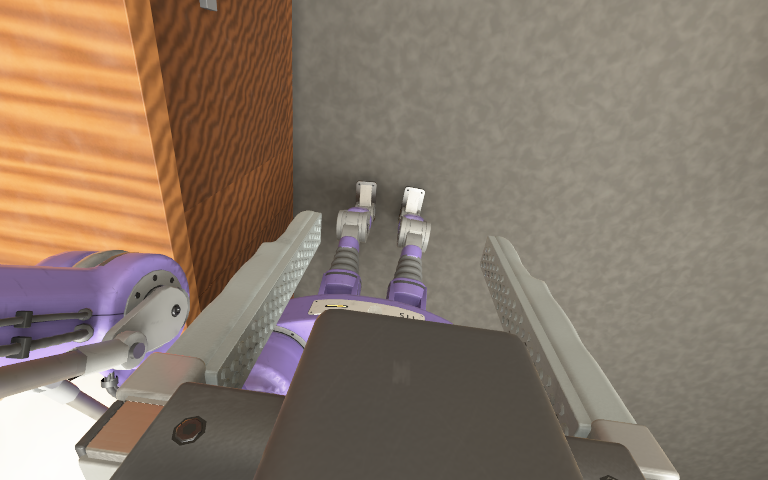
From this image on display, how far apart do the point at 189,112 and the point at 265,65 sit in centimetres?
41.3

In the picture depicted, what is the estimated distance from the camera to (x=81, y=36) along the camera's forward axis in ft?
1.471

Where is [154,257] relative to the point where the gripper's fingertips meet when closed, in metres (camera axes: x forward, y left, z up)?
(0.121, 0.206, -0.016)

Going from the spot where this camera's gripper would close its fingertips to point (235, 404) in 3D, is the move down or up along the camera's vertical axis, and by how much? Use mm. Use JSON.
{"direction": "down", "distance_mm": 29}

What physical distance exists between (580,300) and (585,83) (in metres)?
0.958

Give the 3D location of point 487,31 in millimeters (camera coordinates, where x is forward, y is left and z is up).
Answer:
(1152, -353, 711)

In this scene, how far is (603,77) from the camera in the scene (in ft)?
3.896

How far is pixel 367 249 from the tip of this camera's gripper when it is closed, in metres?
1.398

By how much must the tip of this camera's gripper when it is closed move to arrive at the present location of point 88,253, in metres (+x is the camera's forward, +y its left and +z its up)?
(0.119, 0.260, -0.012)

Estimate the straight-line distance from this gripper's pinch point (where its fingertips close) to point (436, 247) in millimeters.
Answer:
1383

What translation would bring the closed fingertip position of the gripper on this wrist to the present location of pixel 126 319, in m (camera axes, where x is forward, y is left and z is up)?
(0.075, 0.195, -0.058)

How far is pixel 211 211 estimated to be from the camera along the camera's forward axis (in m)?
0.812

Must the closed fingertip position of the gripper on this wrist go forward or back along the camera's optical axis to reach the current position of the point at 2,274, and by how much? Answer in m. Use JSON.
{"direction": "forward", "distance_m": 0.028}

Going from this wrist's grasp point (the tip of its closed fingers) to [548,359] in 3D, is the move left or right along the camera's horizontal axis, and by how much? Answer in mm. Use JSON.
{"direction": "right", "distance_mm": 36}

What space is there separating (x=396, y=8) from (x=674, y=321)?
184.6 centimetres

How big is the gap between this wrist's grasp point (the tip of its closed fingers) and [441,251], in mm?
1395

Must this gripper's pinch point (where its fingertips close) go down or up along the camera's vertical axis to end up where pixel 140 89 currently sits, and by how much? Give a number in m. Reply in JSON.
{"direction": "up", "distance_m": 0.210}

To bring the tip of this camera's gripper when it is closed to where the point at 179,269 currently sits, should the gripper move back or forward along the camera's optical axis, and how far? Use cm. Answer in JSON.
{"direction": "forward", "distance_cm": 15.5}

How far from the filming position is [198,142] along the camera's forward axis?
28.33 inches

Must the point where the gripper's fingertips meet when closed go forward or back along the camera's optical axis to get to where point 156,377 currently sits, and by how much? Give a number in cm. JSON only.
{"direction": "back", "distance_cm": 9.9}
